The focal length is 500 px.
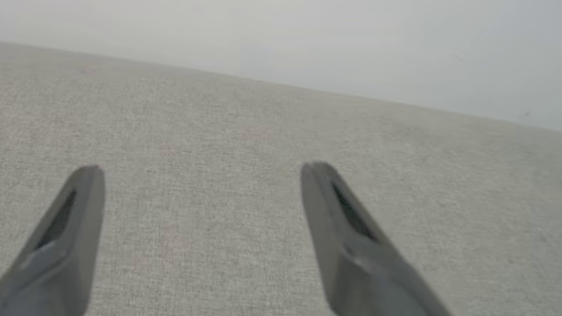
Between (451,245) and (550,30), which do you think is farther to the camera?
(550,30)

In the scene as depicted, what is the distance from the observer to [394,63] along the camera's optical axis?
744 mm

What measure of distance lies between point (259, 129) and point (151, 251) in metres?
0.164

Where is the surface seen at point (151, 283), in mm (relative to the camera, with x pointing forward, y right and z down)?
(259, -67, 65)

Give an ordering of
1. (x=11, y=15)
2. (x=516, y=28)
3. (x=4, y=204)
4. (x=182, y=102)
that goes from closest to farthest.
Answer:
(x=4, y=204)
(x=182, y=102)
(x=11, y=15)
(x=516, y=28)

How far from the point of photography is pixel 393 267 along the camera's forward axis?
79mm

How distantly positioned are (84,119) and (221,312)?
0.191 metres

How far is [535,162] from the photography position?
49.0 centimetres

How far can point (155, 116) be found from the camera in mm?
394

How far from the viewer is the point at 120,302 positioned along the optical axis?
245 millimetres

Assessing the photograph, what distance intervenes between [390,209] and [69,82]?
0.281 m

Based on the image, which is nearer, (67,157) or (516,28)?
(67,157)

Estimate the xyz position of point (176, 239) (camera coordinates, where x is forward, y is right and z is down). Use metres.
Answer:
(0.287, -0.060, 0.046)

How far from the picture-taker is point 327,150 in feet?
1.336

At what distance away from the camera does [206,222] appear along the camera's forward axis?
304mm

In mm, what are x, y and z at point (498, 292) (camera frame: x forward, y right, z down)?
(326, 127, 79)

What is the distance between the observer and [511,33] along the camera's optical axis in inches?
29.79

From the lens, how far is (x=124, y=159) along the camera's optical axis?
33.3 cm

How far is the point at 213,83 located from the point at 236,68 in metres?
0.223

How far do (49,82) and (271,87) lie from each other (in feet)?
0.700

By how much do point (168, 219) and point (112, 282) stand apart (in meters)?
0.056

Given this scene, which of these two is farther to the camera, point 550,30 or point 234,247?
point 550,30

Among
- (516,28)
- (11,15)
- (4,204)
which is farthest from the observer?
(516,28)
